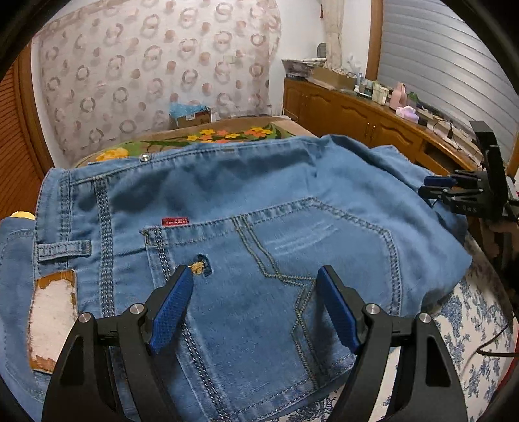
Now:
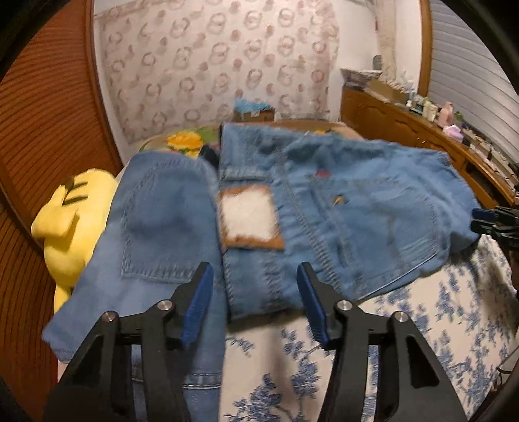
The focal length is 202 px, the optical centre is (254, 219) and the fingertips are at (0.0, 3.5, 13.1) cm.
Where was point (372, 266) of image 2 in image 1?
[253, 387]
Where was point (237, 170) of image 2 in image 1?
[50, 245]
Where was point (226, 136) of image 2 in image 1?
[45, 191]
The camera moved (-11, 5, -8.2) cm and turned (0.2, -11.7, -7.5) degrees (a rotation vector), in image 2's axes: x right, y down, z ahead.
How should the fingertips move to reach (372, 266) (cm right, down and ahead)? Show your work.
Same point in image 1: (253, 387)
Lens distortion: too large to triangulate
Depth ≈ 17.0 cm
Right of the camera ≈ 11.6 cm
Down from the camera ≈ 4.6 cm
Offset = (right, down, depth) − fingertips = (11.6, 4.6, 17.0) − (0.0, 3.5, 13.1) = (11.6, 1.1, 3.9) cm
Between the fingers? no
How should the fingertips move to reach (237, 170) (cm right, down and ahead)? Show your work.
Same point in image 1: (50, 245)
Lens distortion: too large to triangulate
Depth ≈ 19.5 cm
Right of the camera = (x − centre x) × depth / focal length = (237 − 254) × 19.5 / 202 = -1.6 cm
Down from the camera = (y − centre y) × depth / focal length = (170 − 219) × 19.5 / 202 = -4.7 cm
Offset = (right, down, depth) − fingertips = (-1.6, -4.7, 19.5) − (0.0, 3.5, 13.1) = (-1.6, -8.2, 6.4) cm
Between the fingers? no
